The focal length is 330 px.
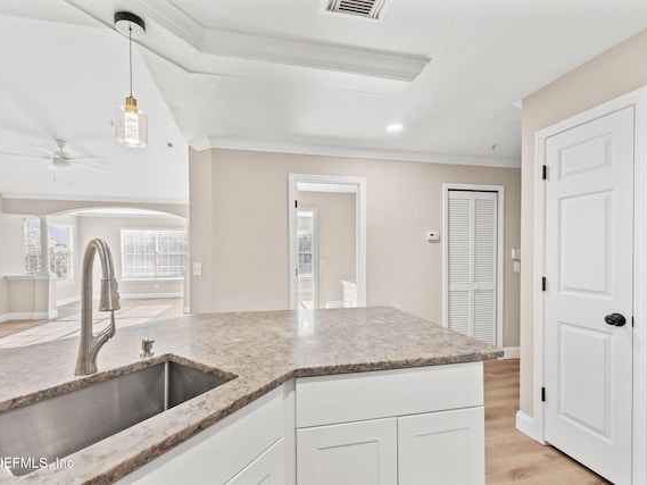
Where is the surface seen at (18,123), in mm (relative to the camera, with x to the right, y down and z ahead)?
(-3834, -1503, 4006)

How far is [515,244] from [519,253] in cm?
11

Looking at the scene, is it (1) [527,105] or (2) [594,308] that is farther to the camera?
(1) [527,105]

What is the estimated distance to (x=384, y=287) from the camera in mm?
3722

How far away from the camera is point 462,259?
3.92 metres

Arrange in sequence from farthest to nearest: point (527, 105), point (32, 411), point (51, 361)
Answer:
point (527, 105) > point (51, 361) > point (32, 411)

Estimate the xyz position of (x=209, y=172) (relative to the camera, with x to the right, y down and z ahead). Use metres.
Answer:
(-1.13, -0.70, 3.24)

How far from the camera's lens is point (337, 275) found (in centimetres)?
609

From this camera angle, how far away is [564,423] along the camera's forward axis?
2123 millimetres

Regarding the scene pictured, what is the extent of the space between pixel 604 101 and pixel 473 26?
3.02 feet

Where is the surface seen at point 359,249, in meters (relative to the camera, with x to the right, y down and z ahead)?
(0.39, 0.07, 3.63)

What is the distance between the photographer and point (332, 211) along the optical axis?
19.9ft

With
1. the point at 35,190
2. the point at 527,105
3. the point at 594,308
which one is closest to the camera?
the point at 594,308

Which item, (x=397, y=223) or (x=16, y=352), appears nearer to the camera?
(x=16, y=352)

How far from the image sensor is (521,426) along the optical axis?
242 cm

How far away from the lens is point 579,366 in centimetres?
202

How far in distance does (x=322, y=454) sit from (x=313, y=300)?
16.1 feet

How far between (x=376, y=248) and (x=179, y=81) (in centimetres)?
247

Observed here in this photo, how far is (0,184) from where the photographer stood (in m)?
5.79

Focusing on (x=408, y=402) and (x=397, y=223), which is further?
(x=397, y=223)

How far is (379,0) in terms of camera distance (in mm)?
1468

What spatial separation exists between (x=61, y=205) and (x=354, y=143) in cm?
642

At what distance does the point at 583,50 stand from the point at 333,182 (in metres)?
2.20
